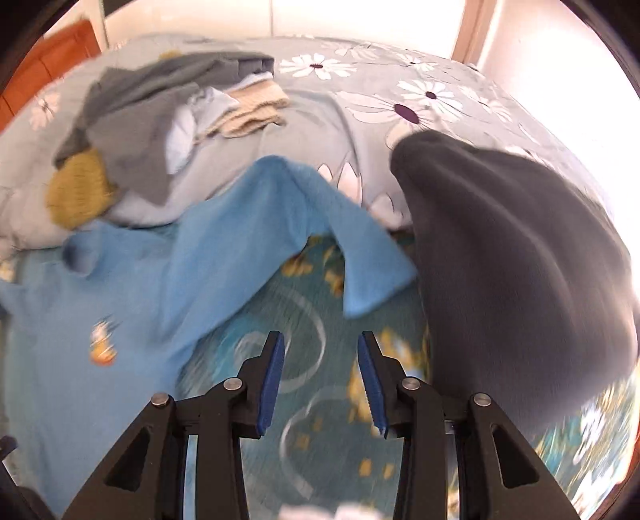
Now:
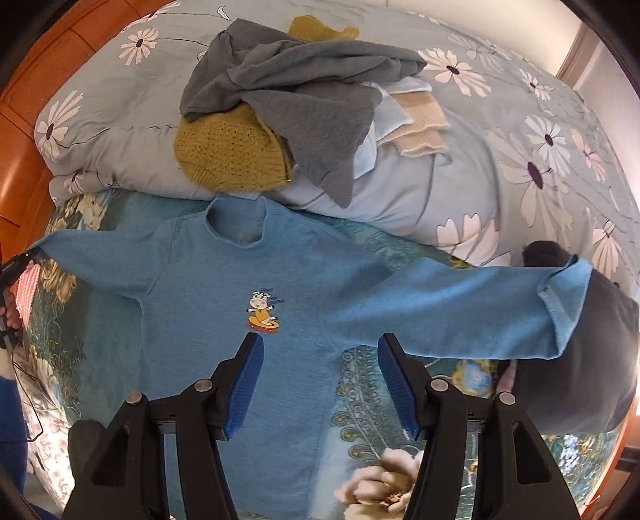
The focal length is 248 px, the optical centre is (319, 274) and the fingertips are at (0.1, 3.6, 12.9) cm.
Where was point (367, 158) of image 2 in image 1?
[180, 148]
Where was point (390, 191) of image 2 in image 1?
[210, 173]
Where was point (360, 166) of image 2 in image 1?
[173, 159]
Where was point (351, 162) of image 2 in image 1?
[160, 156]
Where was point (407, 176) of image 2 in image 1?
[231, 154]
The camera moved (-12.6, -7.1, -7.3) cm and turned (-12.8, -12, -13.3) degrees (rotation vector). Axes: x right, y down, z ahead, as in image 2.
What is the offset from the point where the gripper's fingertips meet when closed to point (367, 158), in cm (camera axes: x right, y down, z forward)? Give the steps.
Same point in image 1: (180, 148)
Lens distortion: too large to triangulate
Depth ~ 27.1 cm
Right of the camera ~ 5.8 cm
Down from the camera ~ -14.0 cm
From the fingertips = (right, down, depth) - fingertips = (5.8, -14.0, 27.1) - (0.1, 3.6, 12.9) = (5.7, -17.6, 14.2) cm
If I closed now, would that point be between the fingertips? no
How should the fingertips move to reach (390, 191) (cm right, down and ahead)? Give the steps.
Same point in image 1: (210, 173)
Lens distortion: too large to triangulate
Depth ~ 29.0 cm
Right of the camera ~ 8.9 cm
Down from the camera ~ -10.4 cm
From the fingertips = (right, down, depth) - fingertips = (8.9, -10.4, 29.0) - (0.1, 3.6, 12.9) = (8.8, -14.0, 16.1) cm
If I closed now, would that point be between the fingertips? no
